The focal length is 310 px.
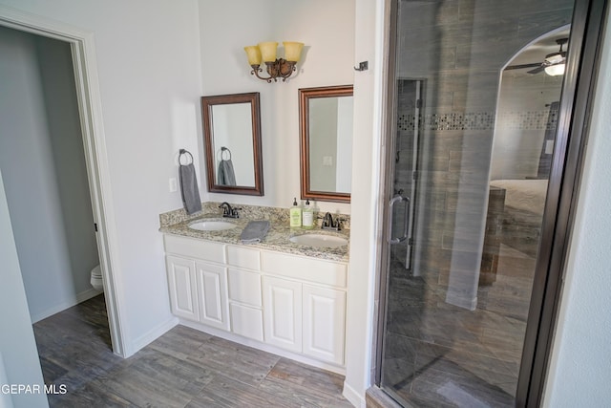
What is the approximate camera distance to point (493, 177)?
5.16ft

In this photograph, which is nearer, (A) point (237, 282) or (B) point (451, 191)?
(B) point (451, 191)

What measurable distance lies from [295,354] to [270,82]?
1993 mm

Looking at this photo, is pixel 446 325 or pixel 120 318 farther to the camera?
pixel 120 318

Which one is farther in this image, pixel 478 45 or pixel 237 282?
pixel 237 282

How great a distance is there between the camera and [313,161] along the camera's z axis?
7.63 ft

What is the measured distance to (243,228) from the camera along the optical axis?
2.33 metres

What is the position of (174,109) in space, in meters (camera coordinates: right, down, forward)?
(-1.04, -0.75, 2.45)

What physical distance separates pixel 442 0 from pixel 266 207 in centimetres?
180

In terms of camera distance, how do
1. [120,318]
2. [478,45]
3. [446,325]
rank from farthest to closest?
[120,318], [446,325], [478,45]

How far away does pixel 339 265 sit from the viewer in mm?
1827

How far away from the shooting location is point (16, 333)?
152 cm

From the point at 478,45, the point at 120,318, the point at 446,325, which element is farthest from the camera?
the point at 120,318

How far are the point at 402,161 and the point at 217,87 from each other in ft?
5.73

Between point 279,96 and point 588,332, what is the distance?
2144 mm

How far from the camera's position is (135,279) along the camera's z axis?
87.7 inches

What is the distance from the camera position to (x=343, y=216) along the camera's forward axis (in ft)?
7.54

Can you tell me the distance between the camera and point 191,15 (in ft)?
8.15

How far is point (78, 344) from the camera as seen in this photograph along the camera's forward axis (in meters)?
2.36

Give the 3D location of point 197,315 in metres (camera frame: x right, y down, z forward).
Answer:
(-0.85, 0.87, 2.42)

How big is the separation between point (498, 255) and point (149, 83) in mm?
2479

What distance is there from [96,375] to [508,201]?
2.68m

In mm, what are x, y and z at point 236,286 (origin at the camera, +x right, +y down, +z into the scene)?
(-490, 581, 2188)
